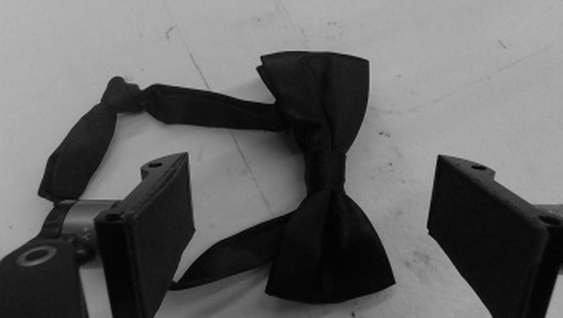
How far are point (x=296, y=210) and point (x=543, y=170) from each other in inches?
4.4
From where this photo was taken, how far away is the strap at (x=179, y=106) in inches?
5.8
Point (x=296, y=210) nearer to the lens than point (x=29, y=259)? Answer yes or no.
No
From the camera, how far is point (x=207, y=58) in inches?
6.6
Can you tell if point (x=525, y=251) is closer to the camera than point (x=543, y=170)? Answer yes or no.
Yes
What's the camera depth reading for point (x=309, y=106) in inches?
5.3
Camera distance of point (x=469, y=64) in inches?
6.8
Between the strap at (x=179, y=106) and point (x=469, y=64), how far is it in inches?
5.5
